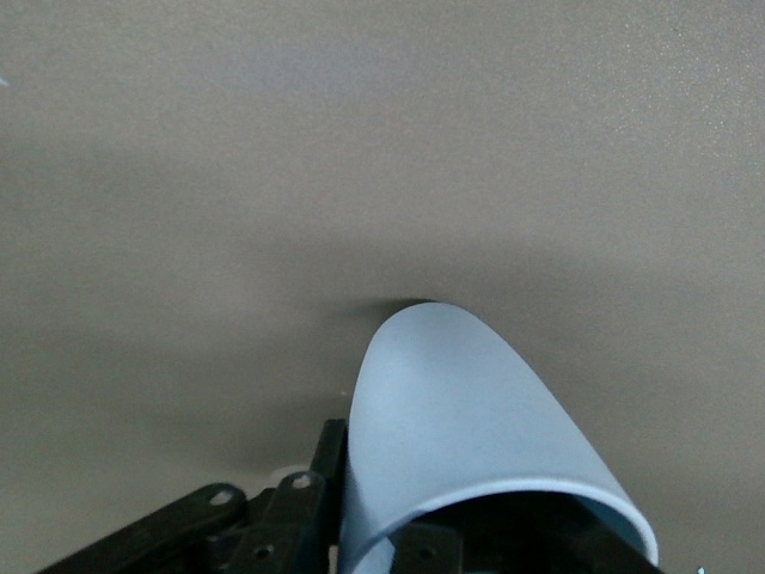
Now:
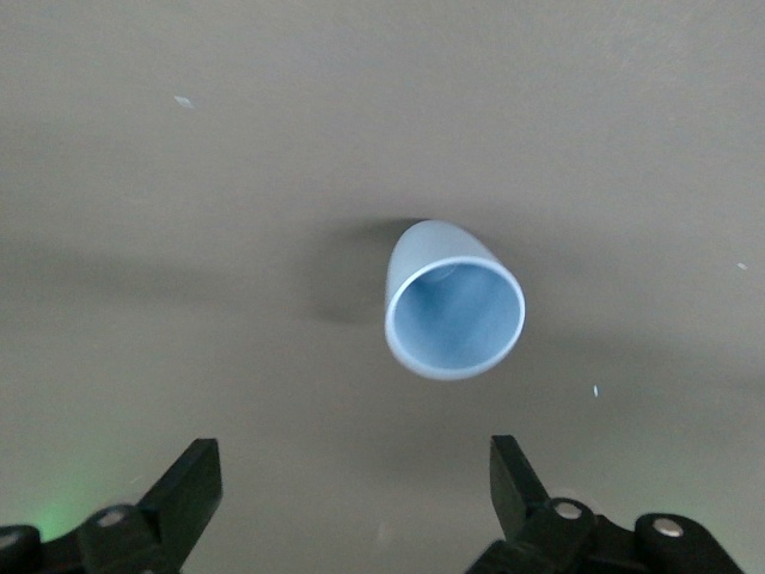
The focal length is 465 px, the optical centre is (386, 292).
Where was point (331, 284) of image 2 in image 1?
[271, 399]
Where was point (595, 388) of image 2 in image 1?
[702, 566]
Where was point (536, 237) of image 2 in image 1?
[623, 330]
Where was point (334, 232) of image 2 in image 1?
[275, 313]
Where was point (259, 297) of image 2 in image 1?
[146, 418]
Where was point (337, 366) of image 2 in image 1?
hidden
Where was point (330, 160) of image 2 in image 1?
[269, 187]
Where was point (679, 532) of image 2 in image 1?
on the gripper
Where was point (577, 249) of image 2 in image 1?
[690, 350]
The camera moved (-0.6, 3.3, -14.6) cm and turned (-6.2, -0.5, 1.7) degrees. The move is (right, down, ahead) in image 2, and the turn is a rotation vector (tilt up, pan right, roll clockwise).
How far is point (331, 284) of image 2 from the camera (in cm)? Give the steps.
In image 1: (271, 399)
Lens distortion: small
With the camera's turn undone = (271, 399) rotated by (6.2, 0.5, -1.7) degrees = (280, 350)
Parallax in y = 350 - 284 = 66 px
Pixels from centre = 350 - 292 = 58 px
Depth = (focal length · move down - pixels from centre · move ahead) / parallax = (465 · 3.3 - 58 · (-14.6)) / 66 = (1534.5 - (-846.8)) / 66 = 2381.3 / 66 = 36.1 cm
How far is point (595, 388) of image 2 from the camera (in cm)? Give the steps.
In image 1: (702, 566)
Lens distortion: small
With the camera's turn undone = (702, 566) rotated by (6.2, 0.5, -1.7) degrees = (698, 495)
Parallax in y = 495 - 388 = 107 px
Pixels from centre = 495 - 292 = 203 px
Depth = (focal length · move down - pixels from centre · move ahead) / parallax = (465 · 3.3 - 203 · (-14.6)) / 107 = (1534.5 - (-2963.8)) / 107 = 4498.3 / 107 = 42.0 cm
